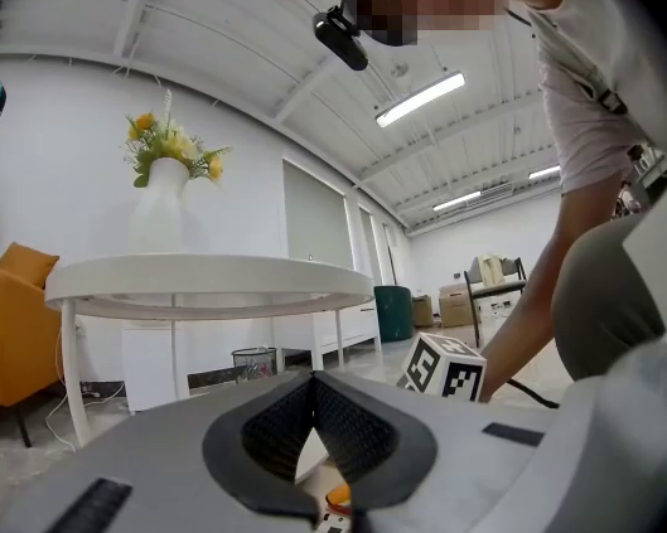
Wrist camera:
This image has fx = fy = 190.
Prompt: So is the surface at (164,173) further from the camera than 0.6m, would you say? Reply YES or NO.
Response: NO

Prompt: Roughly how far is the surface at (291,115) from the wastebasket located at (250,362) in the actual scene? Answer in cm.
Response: 288.8cm

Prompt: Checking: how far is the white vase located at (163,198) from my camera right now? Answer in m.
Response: 0.228m

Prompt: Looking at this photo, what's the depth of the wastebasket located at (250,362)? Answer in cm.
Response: 74.4cm

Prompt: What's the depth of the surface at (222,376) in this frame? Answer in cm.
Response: 106.7cm

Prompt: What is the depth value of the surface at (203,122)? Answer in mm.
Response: 1410mm

